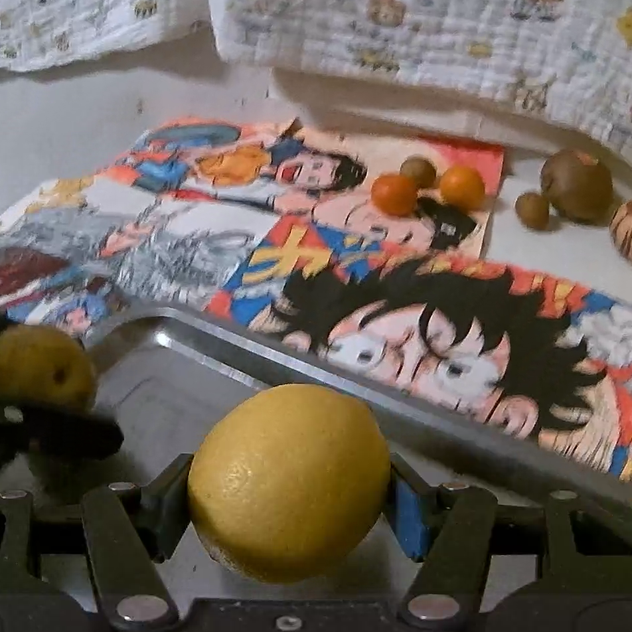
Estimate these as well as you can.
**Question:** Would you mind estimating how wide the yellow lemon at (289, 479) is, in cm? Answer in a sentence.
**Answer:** To grasp the yellow lemon at (289, 479), the gripper must open about 4.9 centimetres.

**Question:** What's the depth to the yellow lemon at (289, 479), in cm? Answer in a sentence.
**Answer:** The distance from the camera to the yellow lemon at (289, 479) comes out to 11.0 centimetres.

